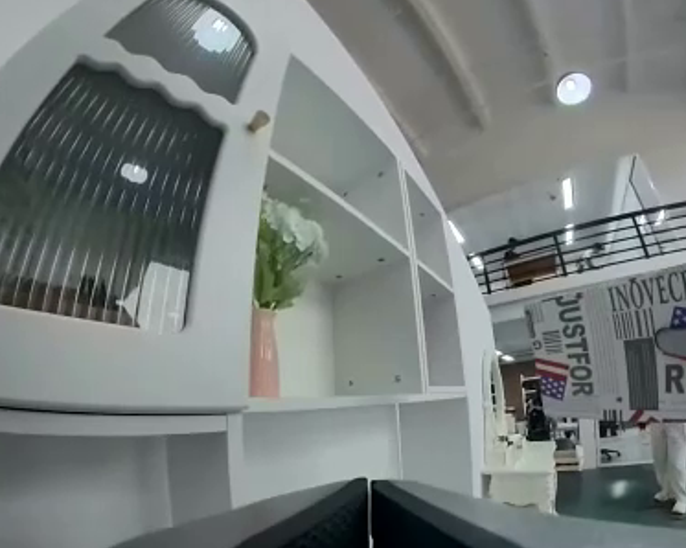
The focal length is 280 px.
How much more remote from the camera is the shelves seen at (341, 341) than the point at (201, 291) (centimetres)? 44.2 centimeters.
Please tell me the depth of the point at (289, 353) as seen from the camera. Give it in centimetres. 56.9 centimeters.
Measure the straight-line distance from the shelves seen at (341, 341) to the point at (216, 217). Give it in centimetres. 47.7 centimeters.
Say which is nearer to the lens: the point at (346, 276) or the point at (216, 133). The point at (216, 133).
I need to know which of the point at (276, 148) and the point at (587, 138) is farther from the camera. The point at (587, 138).
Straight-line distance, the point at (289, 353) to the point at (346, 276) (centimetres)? 24.4 centimeters.
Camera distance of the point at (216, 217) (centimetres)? 26.3 centimeters.
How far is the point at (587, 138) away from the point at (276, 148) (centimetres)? 574.6 centimeters.
